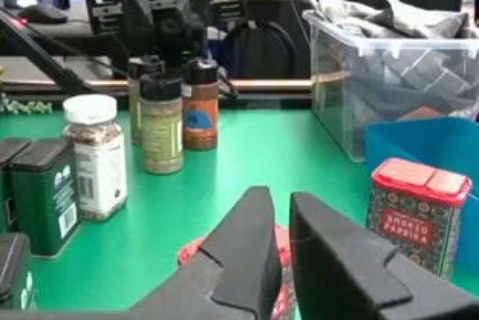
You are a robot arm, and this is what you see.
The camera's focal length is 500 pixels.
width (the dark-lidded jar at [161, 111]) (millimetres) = 41
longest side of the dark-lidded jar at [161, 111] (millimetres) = 109
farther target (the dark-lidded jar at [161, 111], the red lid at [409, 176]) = dark-lidded jar
